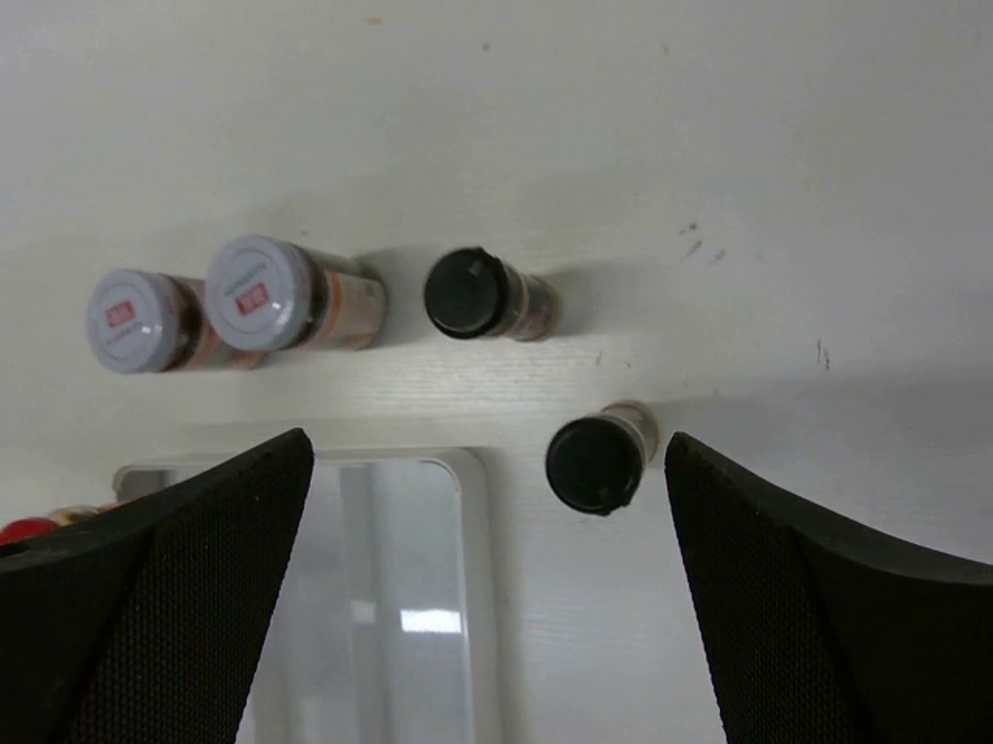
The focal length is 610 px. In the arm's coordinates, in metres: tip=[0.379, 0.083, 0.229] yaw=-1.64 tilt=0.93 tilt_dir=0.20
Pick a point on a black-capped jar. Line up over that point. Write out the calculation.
Black-capped jar: at (598, 458)
Spot straight below the gripper: (588, 417)
Gap right in the picture ≈ 0.005 m
Gap up in the picture ≈ -0.017 m
Picture right, in the arm's axes = (cos(yaw), sin(yaw)) = (cos(-1.64), sin(-1.64)) = (-0.069, -0.998)
Picture up, in the arm's axes = (-sin(yaw), cos(yaw)) = (0.998, -0.069)
Move = gap right · picture right + gap up · picture up = 0.005 · (-0.069, -0.998) + (-0.017) · (0.998, -0.069) = (-0.017, -0.004) m
New position = tip + move = (0.379, 0.083) + (-0.017, -0.004) = (0.362, 0.079) m
Length of the move = √((-0.017)² + (-0.004)²) = 0.017 m
Already lined up (within 0.02 m)? 0.017 < 0.02, so yes
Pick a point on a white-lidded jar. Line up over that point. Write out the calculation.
White-lidded jar: at (146, 324)
Spot straight below the gripper: (588, 417)
Gap right in the picture ≈ -0.254 m
Gap up in the picture ≈ 0.047 m
Picture right, in the arm's axes = (cos(yaw), sin(yaw)) = (cos(-1.64), sin(-1.64)) = (-0.069, -0.998)
Picture up, in the arm's axes = (-sin(yaw), cos(yaw)) = (0.998, -0.069)
Move = gap right · picture right + gap up · picture up = -0.254 · (-0.069, -0.998) + 0.047 · (0.998, -0.069) = (0.064, 0.250) m
New position = tip + move = (0.379, 0.083) + (0.064, 0.250) = (0.443, 0.333) m
Length of the move = √(0.064² + 0.250²) = 0.258 m
Already lined up (within 0.02 m)? 0.258 ≥ 0.02, so no
